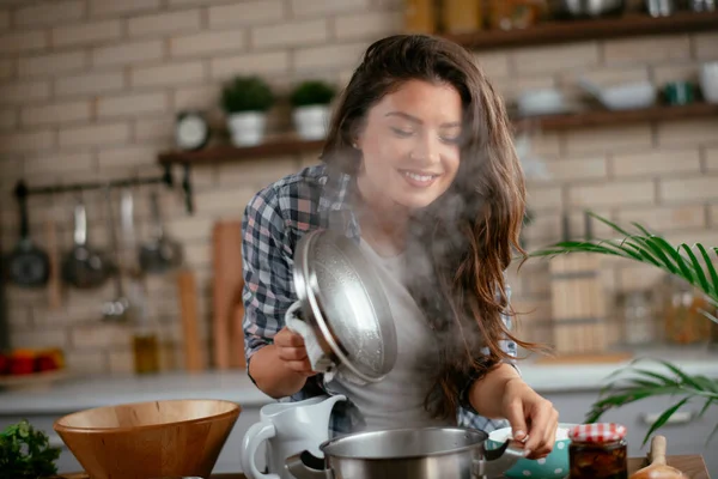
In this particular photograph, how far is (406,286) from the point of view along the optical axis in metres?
1.50

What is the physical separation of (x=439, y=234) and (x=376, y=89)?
0.99 feet

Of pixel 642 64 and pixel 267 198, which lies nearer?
pixel 267 198

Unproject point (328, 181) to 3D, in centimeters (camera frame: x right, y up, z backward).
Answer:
(-5, 10, -148)

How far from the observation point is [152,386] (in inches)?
106

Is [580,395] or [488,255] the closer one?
[488,255]

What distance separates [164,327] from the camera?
313 centimetres

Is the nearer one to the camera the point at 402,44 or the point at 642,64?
the point at 402,44

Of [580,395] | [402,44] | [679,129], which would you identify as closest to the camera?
[402,44]

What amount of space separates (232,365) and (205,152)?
760 millimetres

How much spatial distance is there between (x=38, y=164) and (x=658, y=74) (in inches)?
90.5

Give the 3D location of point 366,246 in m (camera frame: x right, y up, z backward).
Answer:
(0.01, -0.01, -1.51)

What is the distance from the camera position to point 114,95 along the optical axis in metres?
3.21

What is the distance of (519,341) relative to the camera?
1377mm

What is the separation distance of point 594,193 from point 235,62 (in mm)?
1361

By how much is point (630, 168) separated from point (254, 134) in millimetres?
1286

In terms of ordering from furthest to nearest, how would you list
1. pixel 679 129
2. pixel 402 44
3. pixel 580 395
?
pixel 679 129, pixel 580 395, pixel 402 44

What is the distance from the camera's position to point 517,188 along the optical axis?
4.85 feet

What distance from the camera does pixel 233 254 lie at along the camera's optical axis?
3023 millimetres

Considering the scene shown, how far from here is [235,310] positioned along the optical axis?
2.97 metres

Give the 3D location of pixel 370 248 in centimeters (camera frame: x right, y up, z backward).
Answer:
(2, -2, -151)

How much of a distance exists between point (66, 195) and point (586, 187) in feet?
6.32

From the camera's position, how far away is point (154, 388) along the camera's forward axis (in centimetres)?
263
